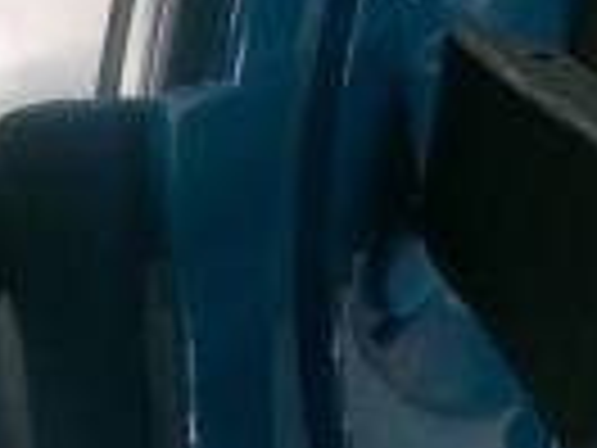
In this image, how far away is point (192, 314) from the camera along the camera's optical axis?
0.081m

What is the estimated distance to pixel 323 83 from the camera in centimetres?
9.8

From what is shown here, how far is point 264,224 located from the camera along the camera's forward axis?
0.295 ft

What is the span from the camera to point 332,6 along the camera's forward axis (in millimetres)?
99

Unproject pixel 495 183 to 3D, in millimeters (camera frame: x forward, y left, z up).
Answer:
(104, -19, 4)

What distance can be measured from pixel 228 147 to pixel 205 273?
11mm

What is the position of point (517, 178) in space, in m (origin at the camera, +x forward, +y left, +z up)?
(0.099, -0.020, 0.005)

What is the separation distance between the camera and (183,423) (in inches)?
3.24

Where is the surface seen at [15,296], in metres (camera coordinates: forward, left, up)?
(0.083, 0.025, -0.006)

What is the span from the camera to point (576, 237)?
3.56 inches

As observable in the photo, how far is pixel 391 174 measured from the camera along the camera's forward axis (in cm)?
11.9

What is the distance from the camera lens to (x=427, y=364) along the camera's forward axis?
143 millimetres

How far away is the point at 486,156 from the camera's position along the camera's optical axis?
105 mm
